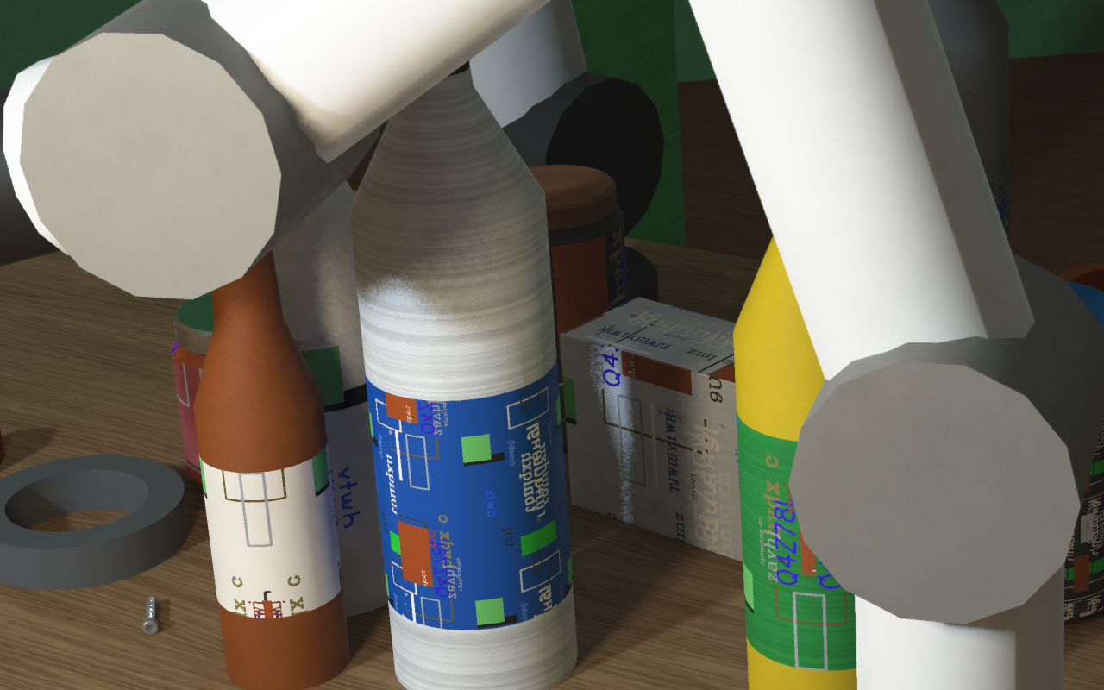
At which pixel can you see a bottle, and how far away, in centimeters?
(464, 399), 121.0 centimeters

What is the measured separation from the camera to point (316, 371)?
1.31m

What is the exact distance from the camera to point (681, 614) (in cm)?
133.9

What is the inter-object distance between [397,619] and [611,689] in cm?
10.6

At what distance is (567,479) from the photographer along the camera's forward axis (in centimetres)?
149.1

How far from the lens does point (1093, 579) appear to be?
1.29m

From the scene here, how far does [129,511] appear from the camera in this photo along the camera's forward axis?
4.885 ft

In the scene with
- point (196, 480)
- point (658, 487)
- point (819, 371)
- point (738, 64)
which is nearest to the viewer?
point (738, 64)

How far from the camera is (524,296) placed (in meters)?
1.21

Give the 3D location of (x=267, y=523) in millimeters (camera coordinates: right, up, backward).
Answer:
(-131, -82, -1259)

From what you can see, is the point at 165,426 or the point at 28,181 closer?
the point at 28,181

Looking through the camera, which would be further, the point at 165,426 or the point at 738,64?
the point at 165,426

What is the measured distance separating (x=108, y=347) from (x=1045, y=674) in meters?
0.81

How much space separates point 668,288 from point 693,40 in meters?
2.51

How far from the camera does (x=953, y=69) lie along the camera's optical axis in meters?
1.40

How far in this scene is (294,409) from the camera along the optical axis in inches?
49.09

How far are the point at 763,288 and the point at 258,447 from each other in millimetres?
250

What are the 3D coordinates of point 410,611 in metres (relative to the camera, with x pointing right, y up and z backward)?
(-0.066, -0.123, -1.264)
